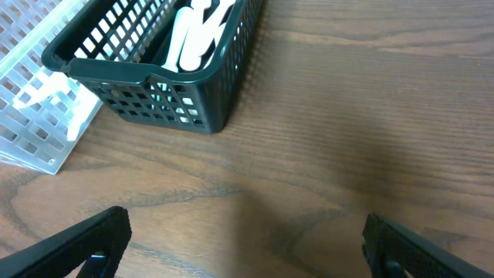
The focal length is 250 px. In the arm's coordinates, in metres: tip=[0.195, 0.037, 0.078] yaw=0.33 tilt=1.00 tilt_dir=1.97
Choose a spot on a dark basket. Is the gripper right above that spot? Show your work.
Dark basket: at (146, 73)
Where the gripper would land: (259, 259)
Offset right in the image ~ -0.058 m
Offset up in the image ~ 0.087 m
Image right, in the arm's axes = (cos(yaw), sin(yaw)) = (cos(0.33), sin(0.33)) = (0.946, 0.324)
Image up, in the arm's axes = (-sin(yaw), cos(yaw)) = (-0.324, 0.946)
Move = offset right * image right + offset up * image up = -0.058 * (0.946, 0.324) + 0.087 * (-0.324, 0.946) = (-0.083, 0.064) m
Goal = tip + move = (0.195, 0.037) + (-0.083, 0.064) = (0.112, 0.101) m
Distance to move = sqrt((-0.083)**2 + 0.064**2) = 0.105 m
Lined up (within 0.02 m)? 0.105 >= 0.02, so no
